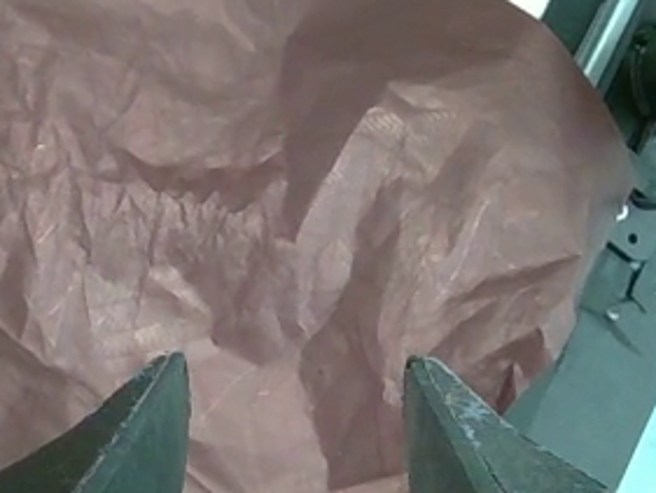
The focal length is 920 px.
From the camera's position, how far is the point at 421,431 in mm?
131

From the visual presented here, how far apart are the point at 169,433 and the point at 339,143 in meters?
0.30

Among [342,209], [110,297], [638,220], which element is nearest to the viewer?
[110,297]

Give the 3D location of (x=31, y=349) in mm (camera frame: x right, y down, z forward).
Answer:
(-123, 42, 374)

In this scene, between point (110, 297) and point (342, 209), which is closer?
point (110, 297)

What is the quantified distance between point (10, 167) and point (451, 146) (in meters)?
0.20

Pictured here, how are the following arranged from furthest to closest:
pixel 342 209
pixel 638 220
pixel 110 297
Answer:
1. pixel 638 220
2. pixel 342 209
3. pixel 110 297

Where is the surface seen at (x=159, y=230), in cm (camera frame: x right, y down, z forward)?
(-7.3, -0.7, 39.6)

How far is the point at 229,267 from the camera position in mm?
406

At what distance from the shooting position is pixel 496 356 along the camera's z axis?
42.5cm

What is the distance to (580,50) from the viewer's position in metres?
0.50

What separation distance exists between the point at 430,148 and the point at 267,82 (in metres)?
0.08

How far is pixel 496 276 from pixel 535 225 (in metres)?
0.03

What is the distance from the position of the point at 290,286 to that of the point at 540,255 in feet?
0.39

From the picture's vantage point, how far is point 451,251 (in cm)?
42.6

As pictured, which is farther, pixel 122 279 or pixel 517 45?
pixel 517 45

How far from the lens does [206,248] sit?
40.3 cm

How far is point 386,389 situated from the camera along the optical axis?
16.49 inches

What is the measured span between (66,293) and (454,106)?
0.635 feet

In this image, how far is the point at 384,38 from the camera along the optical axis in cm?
43.2

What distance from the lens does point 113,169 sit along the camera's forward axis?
39.0 cm

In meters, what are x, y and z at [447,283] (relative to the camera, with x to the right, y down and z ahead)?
(0.055, 0.017, 0.425)

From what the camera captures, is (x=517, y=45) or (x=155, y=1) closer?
(x=155, y=1)
